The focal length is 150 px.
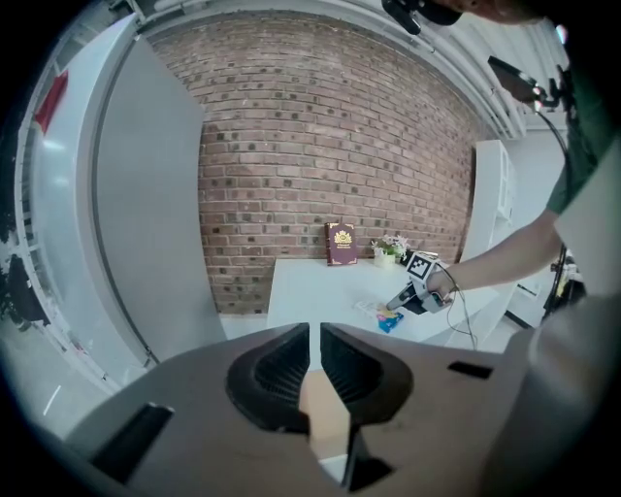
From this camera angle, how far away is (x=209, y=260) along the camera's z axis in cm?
73.4

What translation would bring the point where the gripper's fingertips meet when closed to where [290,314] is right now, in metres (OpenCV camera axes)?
(-0.070, 0.143, 0.304)

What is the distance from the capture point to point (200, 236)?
615 millimetres

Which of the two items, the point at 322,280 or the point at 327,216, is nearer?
the point at 322,280

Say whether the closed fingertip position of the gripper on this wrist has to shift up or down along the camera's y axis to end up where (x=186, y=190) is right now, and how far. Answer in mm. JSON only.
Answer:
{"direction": "up", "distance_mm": 291}

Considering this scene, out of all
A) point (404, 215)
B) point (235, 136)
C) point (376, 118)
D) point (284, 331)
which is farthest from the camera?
point (404, 215)

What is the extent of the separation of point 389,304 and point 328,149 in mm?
764

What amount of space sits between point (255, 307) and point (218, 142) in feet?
3.185

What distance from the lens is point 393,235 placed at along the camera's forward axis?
3.007 ft

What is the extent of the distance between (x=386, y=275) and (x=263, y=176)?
79.7 centimetres

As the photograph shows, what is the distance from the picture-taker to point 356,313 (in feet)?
1.418

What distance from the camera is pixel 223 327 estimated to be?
0.839 metres

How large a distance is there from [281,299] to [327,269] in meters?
0.314

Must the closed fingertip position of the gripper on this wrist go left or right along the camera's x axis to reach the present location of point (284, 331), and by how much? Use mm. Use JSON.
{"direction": "left", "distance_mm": 25}

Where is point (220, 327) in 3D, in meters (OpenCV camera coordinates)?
(-0.585, 0.513, 0.791)

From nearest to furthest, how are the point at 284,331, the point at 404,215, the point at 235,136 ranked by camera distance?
the point at 284,331, the point at 235,136, the point at 404,215

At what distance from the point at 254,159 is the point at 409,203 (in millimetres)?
990

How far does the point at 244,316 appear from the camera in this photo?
883mm

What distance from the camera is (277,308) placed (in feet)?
1.422

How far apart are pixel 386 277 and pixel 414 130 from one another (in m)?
1.006

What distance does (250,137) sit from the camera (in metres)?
0.593

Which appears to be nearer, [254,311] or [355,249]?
[355,249]

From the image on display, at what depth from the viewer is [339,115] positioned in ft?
2.055

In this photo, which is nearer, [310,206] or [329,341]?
[329,341]

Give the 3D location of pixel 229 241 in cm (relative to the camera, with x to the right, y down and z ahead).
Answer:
(-44.1, -3.9, 72.9)

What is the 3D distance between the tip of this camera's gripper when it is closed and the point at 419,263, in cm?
36.4

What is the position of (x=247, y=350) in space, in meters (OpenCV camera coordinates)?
(-0.031, 0.050, 0.060)
